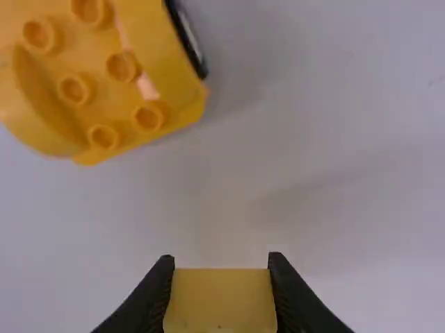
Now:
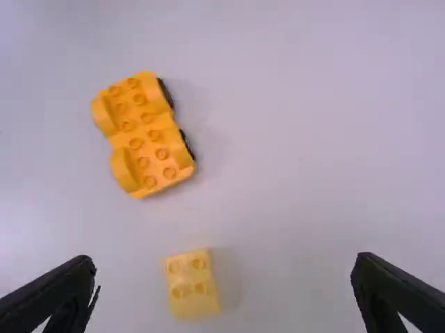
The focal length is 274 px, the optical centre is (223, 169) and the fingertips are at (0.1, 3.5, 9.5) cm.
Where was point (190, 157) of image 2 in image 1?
[195, 77]
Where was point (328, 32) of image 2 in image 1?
out of view
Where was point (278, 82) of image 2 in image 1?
out of view
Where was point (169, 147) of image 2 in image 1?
[138, 54]
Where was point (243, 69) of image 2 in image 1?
out of view
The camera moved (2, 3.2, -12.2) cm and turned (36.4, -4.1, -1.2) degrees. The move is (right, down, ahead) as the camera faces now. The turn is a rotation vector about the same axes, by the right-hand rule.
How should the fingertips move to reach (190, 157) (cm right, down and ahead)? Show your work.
Same point in image 1: (195, 77)
Lens distortion: small
Corrected for the turn = (195, 77) rotated by (-36.4, 4.1, 1.2) degrees = (215, 257)
Shift in y = 257 - 157 = 100 px
Pixels from centre = 257 - 169 = 88 px
Depth = (focal length × move down - pixels from centre × move ahead) / shift = (274 × 3.2 - 88 × (-12.2)) / 100 = (876.8 - (-1073.6)) / 100 = 1950.4 / 100 = 19.5 cm
Right of the camera = (x - centre x) × depth / focal length = (190 - 223) × 19.5 / 274 = -2.3 cm
Down from the camera = (y - centre y) × depth / focal length = (157 - 169) × 19.5 / 274 = -0.9 cm
From the fingertips = (right, down, depth) - fingertips = (-2.3, -0.9, 19.5) - (0.1, 3.5, 9.5) = (-2.4, -4.4, 10.0) cm
Between the fingers? no
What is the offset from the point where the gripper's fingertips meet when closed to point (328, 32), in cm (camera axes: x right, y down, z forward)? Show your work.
Same point in image 1: out of view, so can't triangulate
Depth by eye ≈ 23.6 cm
Right of the camera ≈ 9.2 cm
Down from the camera ≈ -12.0 cm
From the fingertips = (right, down, depth) - fingertips = (9.2, -12.0, 23.6) - (0.1, 3.5, 9.5) = (9.1, -15.5, 14.1) cm
Between the fingers? no
